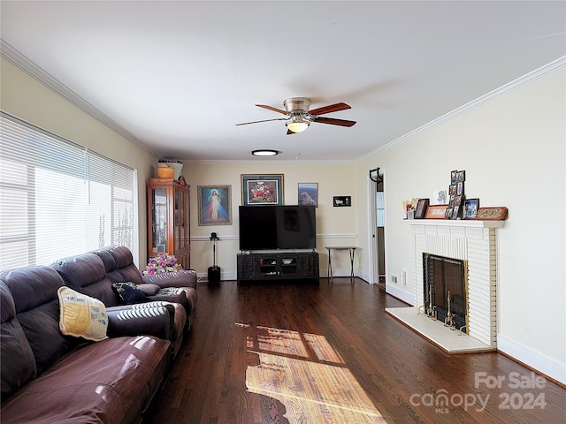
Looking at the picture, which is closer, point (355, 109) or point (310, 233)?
point (355, 109)

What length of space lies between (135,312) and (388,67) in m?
2.68

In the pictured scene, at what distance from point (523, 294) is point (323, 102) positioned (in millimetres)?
2491

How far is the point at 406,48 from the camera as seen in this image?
2340 mm

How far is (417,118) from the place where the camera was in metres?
4.13

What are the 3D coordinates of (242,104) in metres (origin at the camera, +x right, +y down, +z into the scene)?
(-0.40, -1.07, 3.49)

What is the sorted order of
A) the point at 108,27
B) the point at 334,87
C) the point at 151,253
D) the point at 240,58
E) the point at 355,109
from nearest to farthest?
the point at 108,27
the point at 240,58
the point at 334,87
the point at 355,109
the point at 151,253

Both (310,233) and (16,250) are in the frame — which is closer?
(16,250)

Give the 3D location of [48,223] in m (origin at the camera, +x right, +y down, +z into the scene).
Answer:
(-1.95, 0.10, 2.91)

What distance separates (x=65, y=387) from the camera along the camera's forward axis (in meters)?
1.73

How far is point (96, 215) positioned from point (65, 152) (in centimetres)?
89

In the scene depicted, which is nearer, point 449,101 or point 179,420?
point 179,420

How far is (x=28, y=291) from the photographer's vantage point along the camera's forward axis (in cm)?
212

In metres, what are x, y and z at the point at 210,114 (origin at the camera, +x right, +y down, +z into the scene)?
(-0.80, -1.07, 3.82)

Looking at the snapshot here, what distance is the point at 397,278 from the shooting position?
5531 millimetres

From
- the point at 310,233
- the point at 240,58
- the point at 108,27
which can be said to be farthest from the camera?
the point at 310,233

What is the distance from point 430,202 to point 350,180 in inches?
120

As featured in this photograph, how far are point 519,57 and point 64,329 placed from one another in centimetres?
363

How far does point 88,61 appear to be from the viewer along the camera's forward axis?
247cm

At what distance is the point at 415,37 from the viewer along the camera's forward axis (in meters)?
2.20

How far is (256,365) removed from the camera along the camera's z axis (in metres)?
3.09

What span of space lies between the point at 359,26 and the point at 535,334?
2779 mm

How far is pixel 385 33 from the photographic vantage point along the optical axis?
2145 mm
